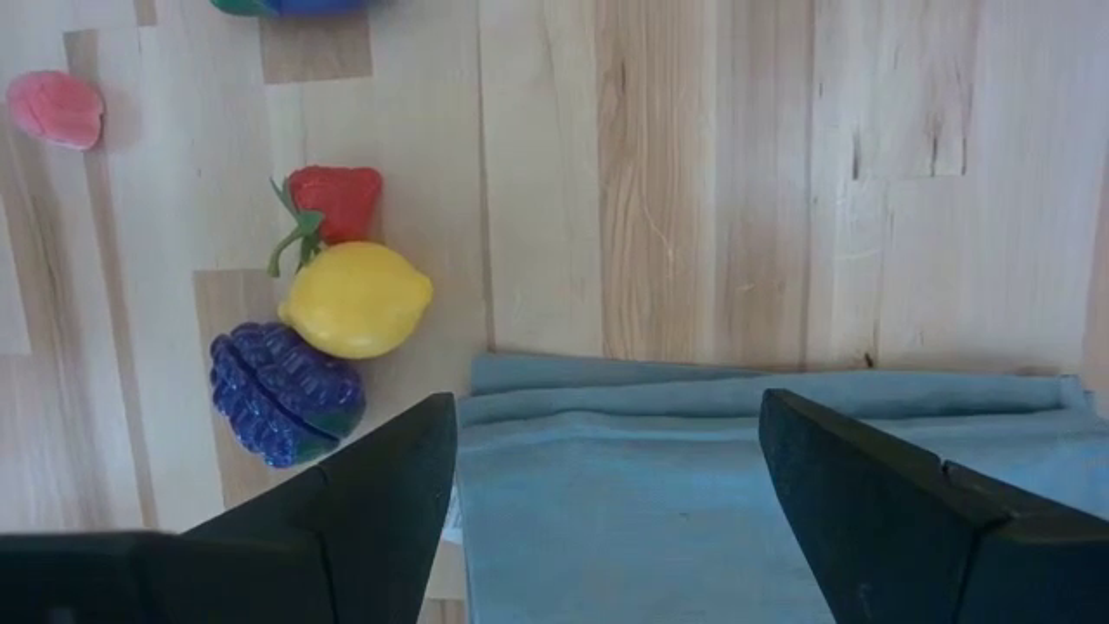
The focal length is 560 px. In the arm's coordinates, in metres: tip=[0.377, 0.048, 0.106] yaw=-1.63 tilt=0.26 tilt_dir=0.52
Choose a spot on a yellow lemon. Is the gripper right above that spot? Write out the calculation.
Yellow lemon: at (356, 300)
Spot straight below the gripper: (626, 320)
Error right in the picture ≈ -0.094 m
Error up in the picture ≈ 0.011 m
Picture right, in the arm's axes = (cos(yaw), sin(yaw)) = (cos(-1.63), sin(-1.63)) = (-0.059, -0.998)
Picture up, in the arm's axes = (-sin(yaw), cos(yaw)) = (0.998, -0.059)
Move = error right · picture right + error up · picture up = -0.094 · (-0.059, -0.998) + 0.011 · (0.998, -0.059) = (0.017, 0.093) m
New position = tip + move = (0.377, 0.048) + (0.017, 0.093) = (0.394, 0.141) m
Distance to move = √(0.017² + 0.093²) = 0.095 m
Lined up (within 0.02 m)? 0.095 ≥ 0.02, so no
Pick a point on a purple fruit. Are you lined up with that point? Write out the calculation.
Purple fruit: at (281, 394)
Spot straight below the gripper: (626, 320)
Error right in the picture ≈ -0.120 m
Error up in the picture ≈ -0.022 m
Picture right, in the arm's axes = (cos(yaw), sin(yaw)) = (cos(-1.63), sin(-1.63)) = (-0.059, -0.998)
Picture up, in the arm's axes = (-sin(yaw), cos(yaw)) = (0.998, -0.059)
Move = error right · picture right + error up · picture up = -0.120 · (-0.059, -0.998) + (-0.022) · (0.998, -0.059) = (-0.015, 0.121) m
New position = tip + move = (0.377, 0.048) + (-0.015, 0.121) = (0.362, 0.169) m
Distance to move = √((-0.015)² + 0.121²) = 0.122 m
Lined up (within 0.02 m)? 0.122 ≥ 0.02, so no
